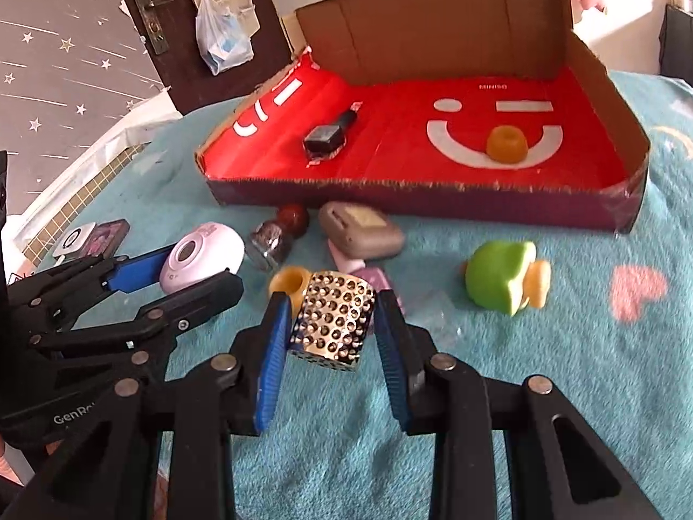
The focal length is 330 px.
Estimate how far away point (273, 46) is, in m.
1.38
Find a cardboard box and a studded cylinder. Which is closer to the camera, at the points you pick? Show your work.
Cardboard box: at (442, 60), depth ≈ 37.4 cm
Studded cylinder: at (331, 325), depth ≈ 10.5 cm
Compare the depths: 10.5 < 37.4
Closer to the camera: studded cylinder
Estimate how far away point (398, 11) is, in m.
0.35
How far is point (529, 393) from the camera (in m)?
0.06
